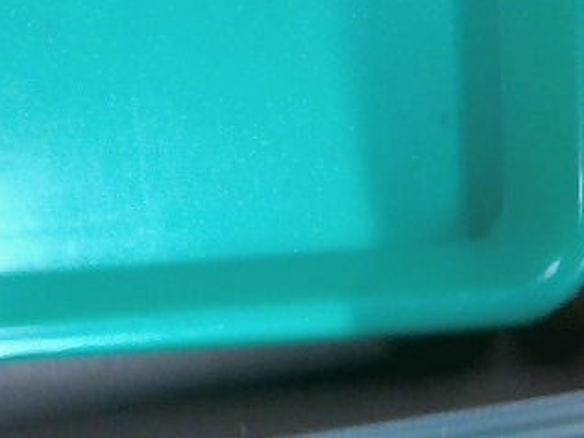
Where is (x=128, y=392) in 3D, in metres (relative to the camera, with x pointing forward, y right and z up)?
(0.263, -0.051, -0.054)

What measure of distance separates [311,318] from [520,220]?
67 mm

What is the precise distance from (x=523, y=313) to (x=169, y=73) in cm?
12.5

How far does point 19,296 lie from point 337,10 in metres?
0.127

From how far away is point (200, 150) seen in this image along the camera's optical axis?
0.261 metres

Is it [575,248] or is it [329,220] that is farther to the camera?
[329,220]

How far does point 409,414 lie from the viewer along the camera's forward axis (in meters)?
0.267

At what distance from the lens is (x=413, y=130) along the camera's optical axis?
262 millimetres

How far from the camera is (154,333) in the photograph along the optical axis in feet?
0.787

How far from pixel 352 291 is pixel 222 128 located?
6.2cm

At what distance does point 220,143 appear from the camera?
0.261 metres

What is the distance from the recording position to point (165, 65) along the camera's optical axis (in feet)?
0.848

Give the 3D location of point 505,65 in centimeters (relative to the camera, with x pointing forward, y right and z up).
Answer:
(25.4, 6.1, 4.3)

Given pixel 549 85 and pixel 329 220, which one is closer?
pixel 549 85

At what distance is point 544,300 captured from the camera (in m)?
0.246

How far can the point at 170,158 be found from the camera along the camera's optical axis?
261mm

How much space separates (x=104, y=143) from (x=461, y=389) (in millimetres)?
133

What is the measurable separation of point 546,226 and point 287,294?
0.075m

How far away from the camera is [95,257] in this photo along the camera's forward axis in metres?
0.261

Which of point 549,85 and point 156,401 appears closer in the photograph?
point 549,85

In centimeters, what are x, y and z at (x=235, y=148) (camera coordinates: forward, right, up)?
(26.1, -1.7, 2.1)
